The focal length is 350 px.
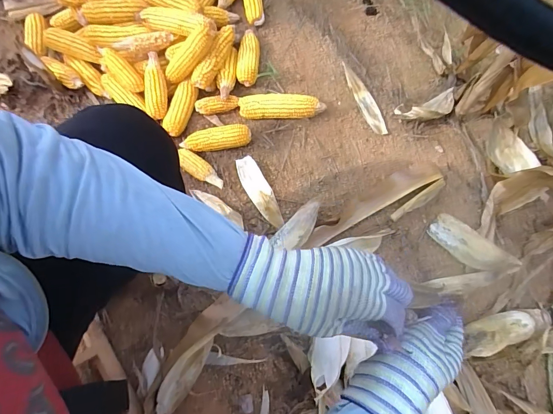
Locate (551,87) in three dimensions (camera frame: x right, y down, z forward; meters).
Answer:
(0.682, -0.297, 0.887)

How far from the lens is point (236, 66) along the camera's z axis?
32.34 inches

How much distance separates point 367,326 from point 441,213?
53.4 cm

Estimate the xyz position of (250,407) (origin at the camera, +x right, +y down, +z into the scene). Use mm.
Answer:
(-49, 374, 646)

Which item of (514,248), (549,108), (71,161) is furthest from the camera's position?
(549,108)

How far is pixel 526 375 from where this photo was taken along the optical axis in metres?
0.640

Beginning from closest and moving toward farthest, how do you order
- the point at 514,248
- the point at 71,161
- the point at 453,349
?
the point at 71,161 → the point at 453,349 → the point at 514,248

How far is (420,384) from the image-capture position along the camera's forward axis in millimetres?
291

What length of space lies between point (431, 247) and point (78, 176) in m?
0.662

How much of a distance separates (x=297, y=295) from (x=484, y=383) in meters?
0.582

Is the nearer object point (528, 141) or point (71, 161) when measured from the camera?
point (71, 161)

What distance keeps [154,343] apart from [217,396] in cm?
15.9

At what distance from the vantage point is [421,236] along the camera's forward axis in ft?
2.382

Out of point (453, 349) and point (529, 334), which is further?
point (529, 334)

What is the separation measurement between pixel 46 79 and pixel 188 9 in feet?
1.164

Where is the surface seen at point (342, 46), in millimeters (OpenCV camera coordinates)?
(164, -397, 867)

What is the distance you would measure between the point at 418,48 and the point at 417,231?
51.1 centimetres

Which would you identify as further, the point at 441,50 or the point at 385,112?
the point at 441,50

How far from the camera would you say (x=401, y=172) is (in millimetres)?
730

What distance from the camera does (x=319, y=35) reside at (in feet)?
2.888

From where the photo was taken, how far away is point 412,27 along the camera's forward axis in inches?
36.67

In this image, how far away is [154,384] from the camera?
615mm

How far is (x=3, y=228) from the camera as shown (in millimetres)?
248
